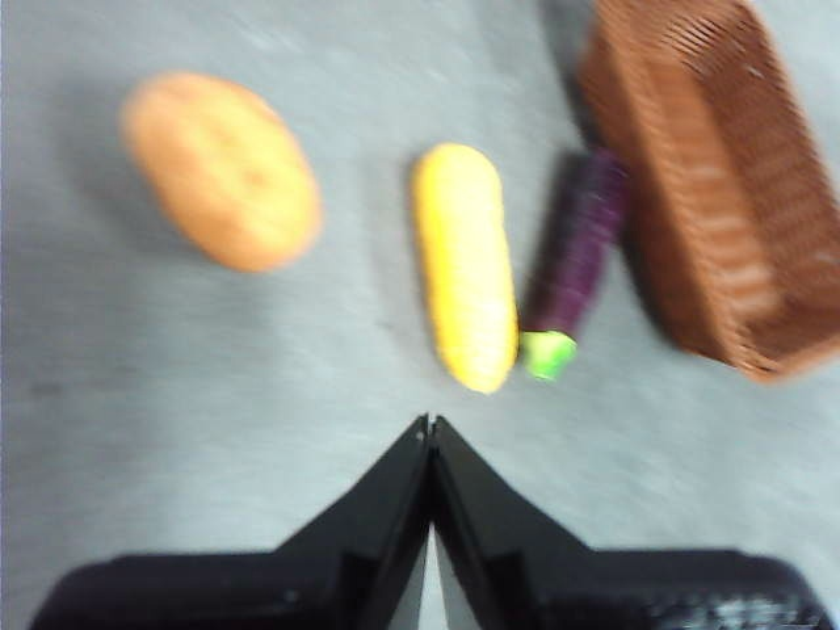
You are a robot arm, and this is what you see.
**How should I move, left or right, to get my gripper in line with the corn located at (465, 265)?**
right

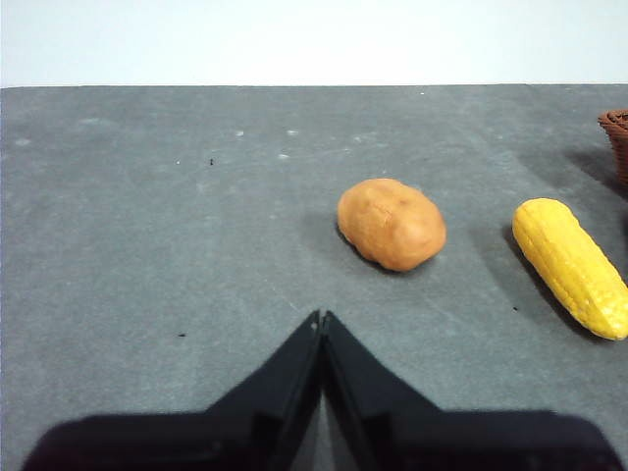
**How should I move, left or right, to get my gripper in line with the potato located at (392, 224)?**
right

